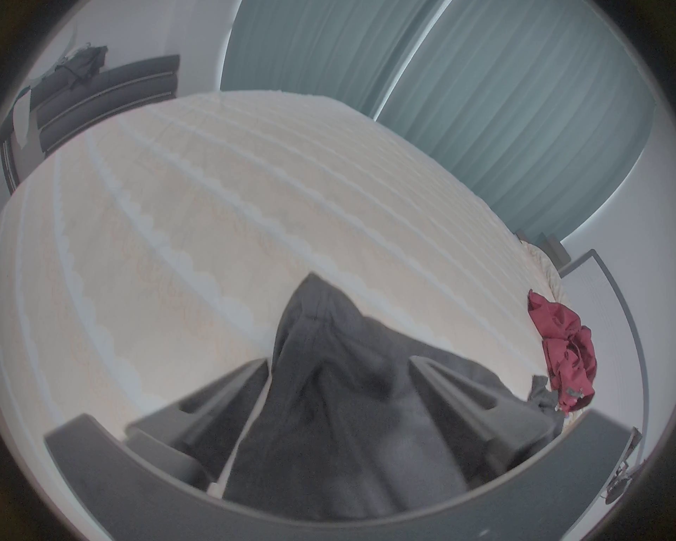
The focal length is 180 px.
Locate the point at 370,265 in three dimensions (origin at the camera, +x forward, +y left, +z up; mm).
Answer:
(175, -32, 5)

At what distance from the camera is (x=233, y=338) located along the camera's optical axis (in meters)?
0.10

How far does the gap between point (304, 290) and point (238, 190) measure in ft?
0.41

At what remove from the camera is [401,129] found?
1.00 m

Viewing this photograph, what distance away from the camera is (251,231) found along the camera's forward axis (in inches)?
5.63

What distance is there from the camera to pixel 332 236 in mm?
176

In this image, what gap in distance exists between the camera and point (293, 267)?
14.1 cm

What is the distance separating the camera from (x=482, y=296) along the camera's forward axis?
0.24 meters

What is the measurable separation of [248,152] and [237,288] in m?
0.20

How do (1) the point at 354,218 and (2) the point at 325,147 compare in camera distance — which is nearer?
(1) the point at 354,218

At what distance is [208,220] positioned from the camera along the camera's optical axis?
5.16 inches

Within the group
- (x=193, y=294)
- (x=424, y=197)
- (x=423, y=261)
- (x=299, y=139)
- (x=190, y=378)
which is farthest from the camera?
(x=424, y=197)

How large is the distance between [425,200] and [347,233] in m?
0.26

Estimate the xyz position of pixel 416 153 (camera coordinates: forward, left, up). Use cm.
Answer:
(66.9, -34.3, 50.5)

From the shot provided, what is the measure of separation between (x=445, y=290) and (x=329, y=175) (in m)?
0.22

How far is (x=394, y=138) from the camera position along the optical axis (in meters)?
0.67

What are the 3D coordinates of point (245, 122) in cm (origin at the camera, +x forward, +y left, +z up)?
(25.8, 16.9, 27.3)

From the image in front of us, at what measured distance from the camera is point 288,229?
0.525ft

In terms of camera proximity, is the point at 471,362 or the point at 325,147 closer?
the point at 471,362

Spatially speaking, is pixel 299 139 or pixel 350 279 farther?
pixel 299 139

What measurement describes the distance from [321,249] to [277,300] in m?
0.06

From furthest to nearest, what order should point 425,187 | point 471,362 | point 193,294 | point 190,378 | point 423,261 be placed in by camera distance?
point 425,187 > point 423,261 > point 471,362 > point 193,294 > point 190,378

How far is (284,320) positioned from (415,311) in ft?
0.40
